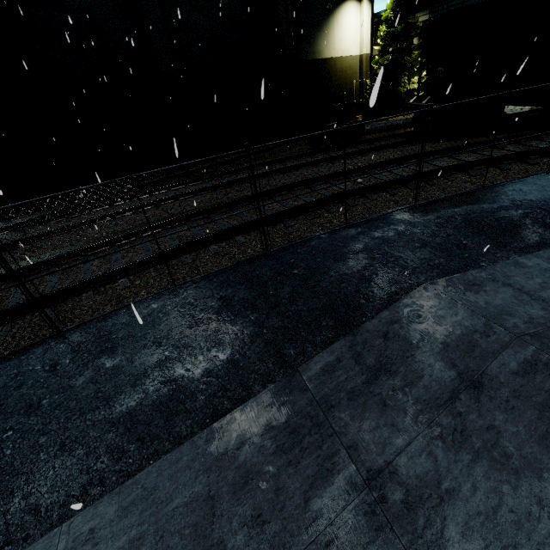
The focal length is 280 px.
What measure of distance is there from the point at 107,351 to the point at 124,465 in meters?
1.82

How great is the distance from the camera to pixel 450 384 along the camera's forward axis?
106 inches

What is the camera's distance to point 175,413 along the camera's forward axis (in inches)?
124

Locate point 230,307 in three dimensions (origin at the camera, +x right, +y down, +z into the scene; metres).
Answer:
(-0.73, 0.53, 4.56)

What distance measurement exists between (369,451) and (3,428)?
163 inches

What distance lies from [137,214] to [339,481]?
9901 millimetres

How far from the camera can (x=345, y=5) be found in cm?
2297

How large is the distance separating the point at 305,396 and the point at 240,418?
688 millimetres

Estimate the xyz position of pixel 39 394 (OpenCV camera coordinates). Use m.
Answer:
(-3.10, 1.57, 3.62)

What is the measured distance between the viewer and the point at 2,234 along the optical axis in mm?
9719

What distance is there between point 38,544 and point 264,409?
198cm

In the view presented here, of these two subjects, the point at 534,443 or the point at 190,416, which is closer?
the point at 534,443

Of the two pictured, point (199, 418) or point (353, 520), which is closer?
point (353, 520)

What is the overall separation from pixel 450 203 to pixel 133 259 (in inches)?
304

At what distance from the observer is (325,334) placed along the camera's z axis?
12.6ft

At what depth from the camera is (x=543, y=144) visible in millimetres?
9234

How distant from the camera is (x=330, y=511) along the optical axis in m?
2.02

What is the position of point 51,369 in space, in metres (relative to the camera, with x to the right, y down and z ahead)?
(-3.24, 1.36, 3.98)

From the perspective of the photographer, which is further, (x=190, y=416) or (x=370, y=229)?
(x=370, y=229)

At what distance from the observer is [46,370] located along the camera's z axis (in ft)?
13.0

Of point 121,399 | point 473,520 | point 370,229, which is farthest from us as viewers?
point 370,229

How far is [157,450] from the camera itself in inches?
113

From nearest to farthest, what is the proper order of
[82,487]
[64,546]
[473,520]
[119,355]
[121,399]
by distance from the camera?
[473,520]
[64,546]
[82,487]
[121,399]
[119,355]
